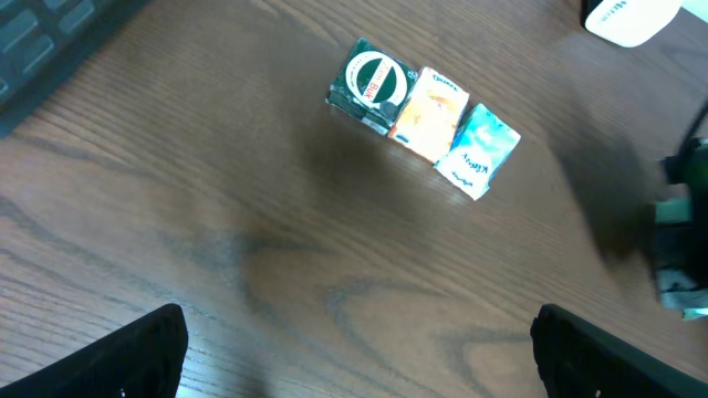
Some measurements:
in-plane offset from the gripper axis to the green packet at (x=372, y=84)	right by 1.4cm, up by 2.6cm
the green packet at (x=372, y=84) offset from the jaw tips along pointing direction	24.8cm
